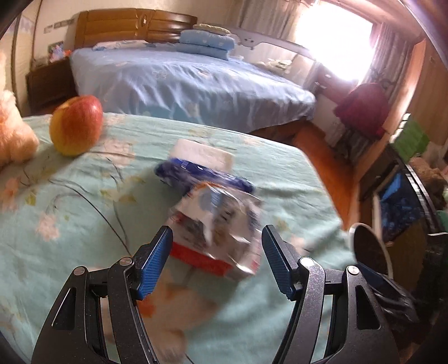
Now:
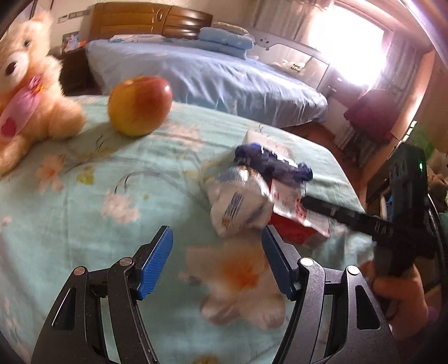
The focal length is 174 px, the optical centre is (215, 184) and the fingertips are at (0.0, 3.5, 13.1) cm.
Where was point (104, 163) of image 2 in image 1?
[44, 184]
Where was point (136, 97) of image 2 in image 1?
[62, 120]
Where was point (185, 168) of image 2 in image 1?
[104, 188]
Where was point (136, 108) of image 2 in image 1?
[63, 131]
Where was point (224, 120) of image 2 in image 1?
[168, 128]
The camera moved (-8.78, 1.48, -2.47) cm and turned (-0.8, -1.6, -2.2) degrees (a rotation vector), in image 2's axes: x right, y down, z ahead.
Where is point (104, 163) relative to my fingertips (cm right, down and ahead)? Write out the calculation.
Same point in image 1: (44, 184)
Lens distortion: too large to triangulate
Depth by eye ≈ 17.0 cm
Right of the camera ≈ -13.0 cm
Down from the camera ≈ -2.4 cm
From the fingertips = (right, down, depth) − fingertips = (-13.0, -2.4, 17.0) − (0.0, 3.5, 13.1) = (-13.0, -5.9, 3.9) cm
If I closed now, would that point be between the fingertips? no
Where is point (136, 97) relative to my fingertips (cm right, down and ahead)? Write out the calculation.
Same point in image 1: (62, 120)
Lens distortion: too large to triangulate
Depth by eye ≈ 16.8 cm
Right of the camera ≈ -9.2 cm
Down from the camera ≈ -10.1 cm
From the fingertips = (right, down, depth) − fingertips = (-9.2, -10.1, 16.8) − (0.0, 3.5, 13.1) = (-9.2, -13.6, 3.7) cm
If I closed now, would that point be between the fingertips? no
